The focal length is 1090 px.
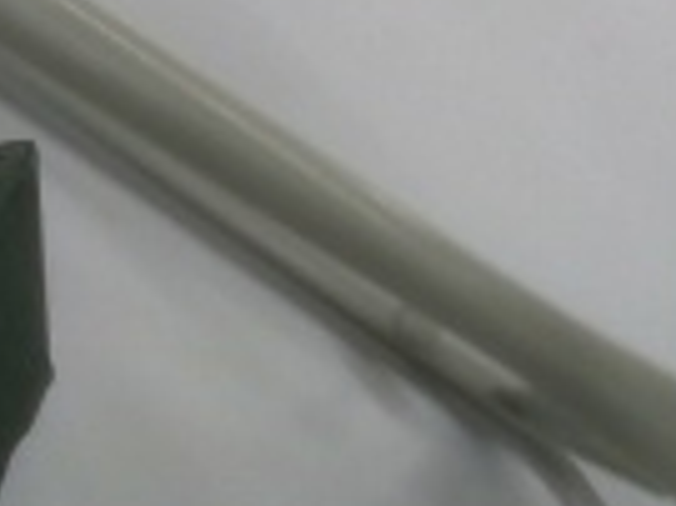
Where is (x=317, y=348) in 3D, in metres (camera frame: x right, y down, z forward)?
(-0.004, 0.019, 0.227)

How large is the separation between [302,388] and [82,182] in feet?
0.208

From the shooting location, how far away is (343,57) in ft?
0.952

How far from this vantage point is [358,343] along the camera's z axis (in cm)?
23.2

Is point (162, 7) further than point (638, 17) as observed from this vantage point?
No

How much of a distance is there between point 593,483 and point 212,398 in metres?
0.082

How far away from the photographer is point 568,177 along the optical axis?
295mm

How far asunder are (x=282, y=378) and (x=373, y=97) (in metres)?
0.095

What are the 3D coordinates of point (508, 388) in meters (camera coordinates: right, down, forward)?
(0.035, 0.028, 0.234)

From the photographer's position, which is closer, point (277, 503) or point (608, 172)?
point (277, 503)

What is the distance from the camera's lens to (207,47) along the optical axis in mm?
272

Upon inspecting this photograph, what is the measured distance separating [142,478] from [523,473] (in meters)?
0.079

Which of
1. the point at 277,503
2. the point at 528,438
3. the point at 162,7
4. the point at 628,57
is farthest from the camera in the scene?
the point at 628,57

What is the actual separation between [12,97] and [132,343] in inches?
2.58

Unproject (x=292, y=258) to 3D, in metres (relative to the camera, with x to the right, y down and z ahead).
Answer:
(-0.010, 0.001, 0.238)

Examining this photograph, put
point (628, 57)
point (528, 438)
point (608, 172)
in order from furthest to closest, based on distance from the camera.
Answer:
point (628, 57), point (608, 172), point (528, 438)

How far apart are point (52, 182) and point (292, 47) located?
8.6cm

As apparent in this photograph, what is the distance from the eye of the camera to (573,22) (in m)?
0.348

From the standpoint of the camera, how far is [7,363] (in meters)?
0.089

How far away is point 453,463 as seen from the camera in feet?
0.729

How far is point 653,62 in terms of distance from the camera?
1.155 ft

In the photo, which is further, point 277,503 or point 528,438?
point 528,438

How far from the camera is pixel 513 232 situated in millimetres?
273
